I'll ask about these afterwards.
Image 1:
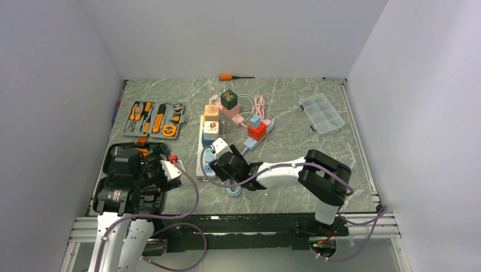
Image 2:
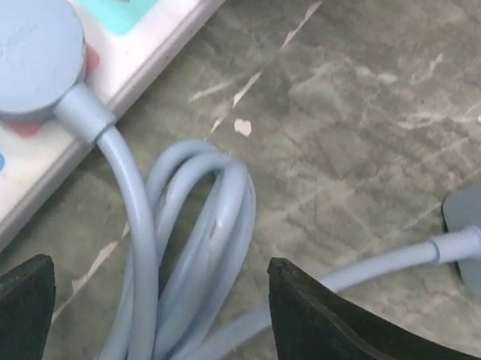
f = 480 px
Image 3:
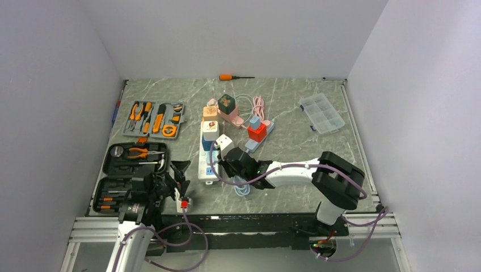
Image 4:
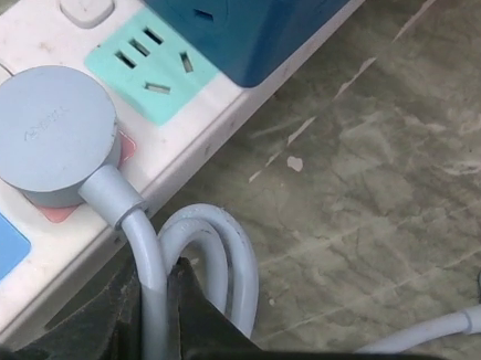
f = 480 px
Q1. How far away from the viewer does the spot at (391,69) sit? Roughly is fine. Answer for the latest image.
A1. 230 mm

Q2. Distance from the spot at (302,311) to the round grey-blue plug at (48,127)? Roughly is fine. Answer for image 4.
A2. 132 mm

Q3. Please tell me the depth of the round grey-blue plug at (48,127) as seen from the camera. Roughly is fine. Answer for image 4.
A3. 120 mm

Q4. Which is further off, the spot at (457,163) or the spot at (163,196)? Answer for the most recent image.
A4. The spot at (457,163)

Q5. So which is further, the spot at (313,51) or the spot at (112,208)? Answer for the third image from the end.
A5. The spot at (313,51)

